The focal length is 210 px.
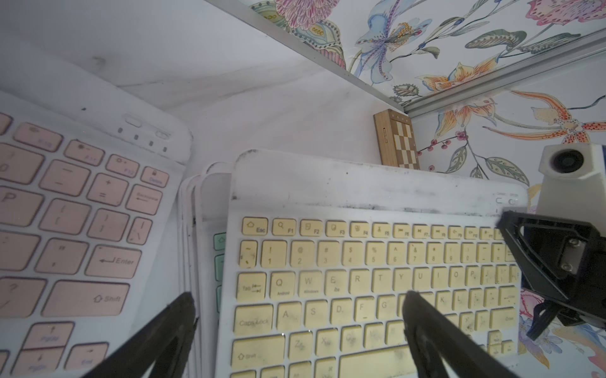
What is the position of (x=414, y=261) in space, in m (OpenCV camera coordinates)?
(0.078, 0.049, 0.144)

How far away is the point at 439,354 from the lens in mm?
72

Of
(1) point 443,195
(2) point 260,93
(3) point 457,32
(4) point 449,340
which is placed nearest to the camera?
(4) point 449,340

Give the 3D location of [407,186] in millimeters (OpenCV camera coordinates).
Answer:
(71, 1, 142)

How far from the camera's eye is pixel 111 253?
11.4cm

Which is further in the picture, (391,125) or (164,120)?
(391,125)

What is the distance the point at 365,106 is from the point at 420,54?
156 mm

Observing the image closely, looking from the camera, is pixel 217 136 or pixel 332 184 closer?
pixel 332 184

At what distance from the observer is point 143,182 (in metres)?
0.13

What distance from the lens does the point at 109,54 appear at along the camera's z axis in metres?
0.13

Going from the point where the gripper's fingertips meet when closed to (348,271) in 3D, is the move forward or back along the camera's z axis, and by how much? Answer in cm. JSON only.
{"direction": "forward", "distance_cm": 3.0}

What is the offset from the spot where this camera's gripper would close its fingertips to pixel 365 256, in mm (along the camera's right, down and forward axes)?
(40, -9, 35)

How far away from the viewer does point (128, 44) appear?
136 mm

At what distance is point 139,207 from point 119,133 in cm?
4.2

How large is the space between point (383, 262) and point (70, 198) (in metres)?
0.18

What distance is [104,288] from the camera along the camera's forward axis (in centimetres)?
11.0

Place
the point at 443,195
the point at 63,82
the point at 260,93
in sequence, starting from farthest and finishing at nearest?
the point at 260,93 > the point at 443,195 > the point at 63,82

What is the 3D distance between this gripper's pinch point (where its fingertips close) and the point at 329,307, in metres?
0.03

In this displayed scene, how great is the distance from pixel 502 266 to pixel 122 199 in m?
0.28

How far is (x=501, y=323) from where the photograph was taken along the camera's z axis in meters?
0.17

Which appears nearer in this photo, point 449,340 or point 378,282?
point 449,340

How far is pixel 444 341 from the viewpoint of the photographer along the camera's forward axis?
0.225ft

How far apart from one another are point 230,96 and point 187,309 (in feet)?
0.51

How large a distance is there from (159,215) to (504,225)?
255 millimetres

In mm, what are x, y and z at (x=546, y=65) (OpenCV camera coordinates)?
(493, -224, 424)

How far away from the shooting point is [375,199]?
5.23 inches

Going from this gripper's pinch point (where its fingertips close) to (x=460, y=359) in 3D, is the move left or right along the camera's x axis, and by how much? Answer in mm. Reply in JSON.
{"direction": "right", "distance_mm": 47}
